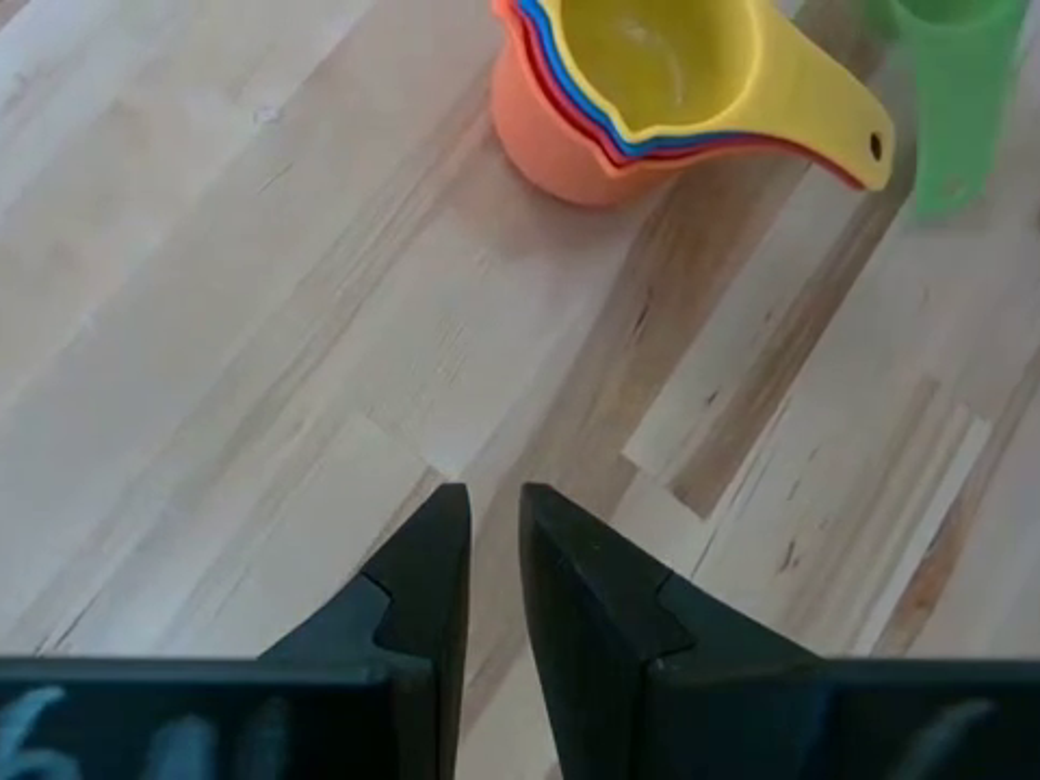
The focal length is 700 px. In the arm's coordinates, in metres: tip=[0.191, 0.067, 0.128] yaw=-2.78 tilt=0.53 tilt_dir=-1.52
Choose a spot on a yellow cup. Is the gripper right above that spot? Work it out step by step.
Yellow cup: at (687, 66)
Spot straight below the gripper: (396, 510)
Error right in the picture ≈ 0.098 m
Error up in the picture ≈ 0.154 m
Picture right, in the arm's axes = (cos(yaw), sin(yaw)) = (cos(-2.78), sin(-2.78)) = (-0.935, -0.354)
Picture up, in the arm's axes = (-sin(yaw), cos(yaw)) = (0.354, -0.935)
Move = error right * picture right + error up * picture up = 0.098 * (-0.935, -0.354) + 0.154 * (0.354, -0.935) = (-0.037, -0.179) m
Target = tip + move = (0.191, 0.067) + (-0.037, -0.179) = (0.154, -0.112) m
Distance to move = sqrt((-0.037)^2 + (-0.179)^2) = 0.183 m
Lined up (within 0.02 m)? 0.183 >= 0.02, so no
